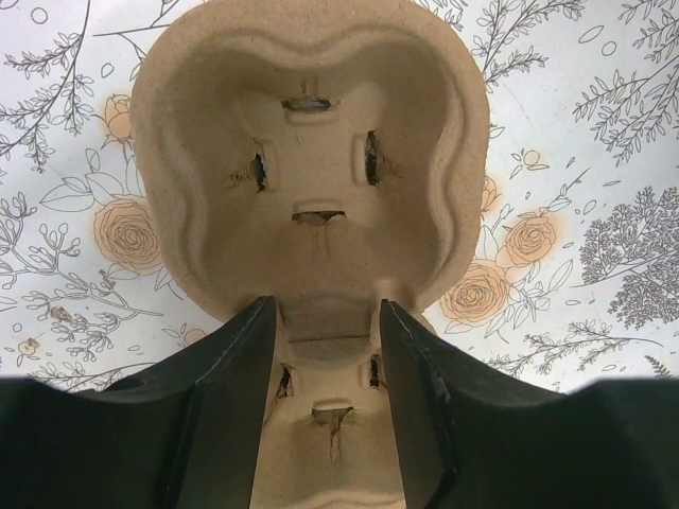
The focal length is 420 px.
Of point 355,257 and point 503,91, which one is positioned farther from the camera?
point 503,91

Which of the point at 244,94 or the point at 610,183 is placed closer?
the point at 244,94

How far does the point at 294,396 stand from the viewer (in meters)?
0.197

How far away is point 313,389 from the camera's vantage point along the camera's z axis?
19.3 cm

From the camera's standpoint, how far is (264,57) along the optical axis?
0.118m

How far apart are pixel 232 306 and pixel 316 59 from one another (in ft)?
0.280

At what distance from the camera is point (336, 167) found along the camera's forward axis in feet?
0.551

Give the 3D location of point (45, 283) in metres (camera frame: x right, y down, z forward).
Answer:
(-0.150, 0.013, 0.215)

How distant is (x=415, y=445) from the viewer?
87 mm

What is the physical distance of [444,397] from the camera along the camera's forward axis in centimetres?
7.0

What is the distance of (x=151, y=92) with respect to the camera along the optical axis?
11.6cm

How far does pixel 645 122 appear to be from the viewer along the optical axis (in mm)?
199

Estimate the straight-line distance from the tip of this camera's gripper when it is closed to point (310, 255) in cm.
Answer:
2.7

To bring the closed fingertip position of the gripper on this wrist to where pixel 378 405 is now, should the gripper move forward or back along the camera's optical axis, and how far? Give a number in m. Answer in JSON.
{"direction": "forward", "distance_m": 0.054}

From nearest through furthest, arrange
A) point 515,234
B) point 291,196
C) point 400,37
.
1. point 400,37
2. point 291,196
3. point 515,234

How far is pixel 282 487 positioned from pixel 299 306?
0.316 feet

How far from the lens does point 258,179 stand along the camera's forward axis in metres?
0.166

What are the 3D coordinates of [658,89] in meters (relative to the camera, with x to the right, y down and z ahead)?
(0.154, -0.079, 0.193)

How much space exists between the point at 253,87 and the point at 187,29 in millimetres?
34

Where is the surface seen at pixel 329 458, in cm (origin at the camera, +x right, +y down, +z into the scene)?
(-0.1, 9.6, 19.9)

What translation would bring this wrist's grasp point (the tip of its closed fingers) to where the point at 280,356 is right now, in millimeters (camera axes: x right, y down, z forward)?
(-19, 22, 21)

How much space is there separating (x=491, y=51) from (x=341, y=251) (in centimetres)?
11.3

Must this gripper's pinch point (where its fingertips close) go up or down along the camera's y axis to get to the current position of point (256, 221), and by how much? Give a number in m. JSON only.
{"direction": "up", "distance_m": 0.033}

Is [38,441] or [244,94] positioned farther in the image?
[244,94]

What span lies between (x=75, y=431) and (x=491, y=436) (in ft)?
0.147

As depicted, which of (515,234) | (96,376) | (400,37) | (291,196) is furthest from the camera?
(96,376)

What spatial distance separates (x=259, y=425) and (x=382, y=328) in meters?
0.050
